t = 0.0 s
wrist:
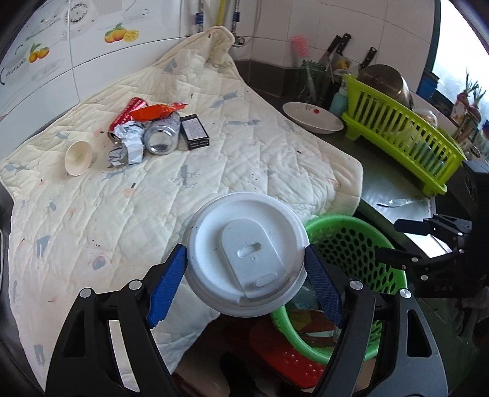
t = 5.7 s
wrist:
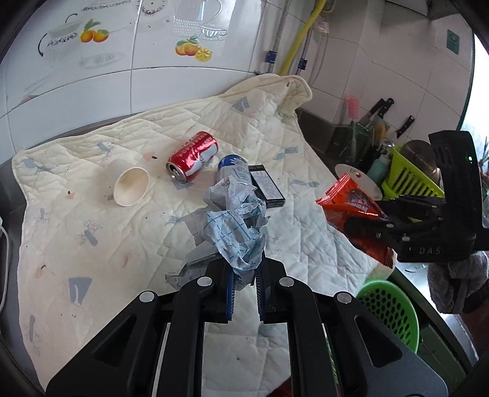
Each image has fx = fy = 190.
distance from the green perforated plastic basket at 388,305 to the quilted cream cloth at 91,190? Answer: Best guess: 73.1 centimeters.
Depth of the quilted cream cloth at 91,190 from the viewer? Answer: Around 29.0 centimeters.
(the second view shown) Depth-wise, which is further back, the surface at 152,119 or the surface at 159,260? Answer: The surface at 152,119 is farther.
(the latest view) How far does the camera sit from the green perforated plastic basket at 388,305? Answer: It's roughly 31.1 centimeters from the lens.
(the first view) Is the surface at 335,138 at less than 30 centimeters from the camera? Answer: no
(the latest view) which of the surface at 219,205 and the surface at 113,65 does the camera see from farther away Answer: I think the surface at 113,65.
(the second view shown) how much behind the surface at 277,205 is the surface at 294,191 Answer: My estimate is 6.0 centimeters.
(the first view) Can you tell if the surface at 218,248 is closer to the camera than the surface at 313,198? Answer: yes
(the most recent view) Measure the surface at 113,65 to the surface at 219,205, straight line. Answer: That's roughly 39.1 centimeters.
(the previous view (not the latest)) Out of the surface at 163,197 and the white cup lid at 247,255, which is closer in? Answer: The white cup lid at 247,255 is nearer.
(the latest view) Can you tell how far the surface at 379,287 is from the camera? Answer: Somewhere near 31.8 centimeters.
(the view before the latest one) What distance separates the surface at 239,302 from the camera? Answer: Depth: 10.0 centimeters.
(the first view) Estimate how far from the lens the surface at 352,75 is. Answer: About 41.4 centimeters from the camera.
